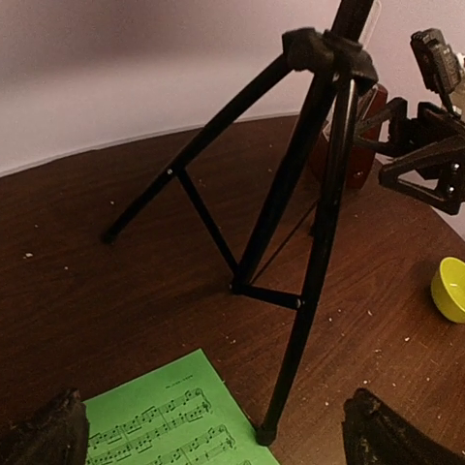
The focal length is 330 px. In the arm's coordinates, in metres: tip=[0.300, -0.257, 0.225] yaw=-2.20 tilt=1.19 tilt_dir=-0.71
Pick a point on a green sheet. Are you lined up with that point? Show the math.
Green sheet: pixel (175, 416)
Spot straight below the gripper: (169, 461)
Gap right in the picture ~ 0.004 m
Gap up in the picture ~ 0.045 m
Picture right, in the arm's axes = (cos(yaw), sin(yaw)) = (cos(-2.20), sin(-2.20)) = (-0.589, -0.808)
Picture up, in the arm's axes = (-sin(yaw), cos(yaw)) = (0.808, -0.589)
Move = gap right * picture right + gap up * picture up = 0.004 * (-0.589, -0.808) + 0.045 * (0.808, -0.589) = (0.034, -0.030) m
Goal = tip + move = (0.300, -0.257) + (0.034, -0.030) = (0.334, -0.287) m
Distance to move = sqrt(0.034**2 + (-0.030)**2) = 0.045 m
Lined up (within 0.02 m)? 0.045 >= 0.02, so no
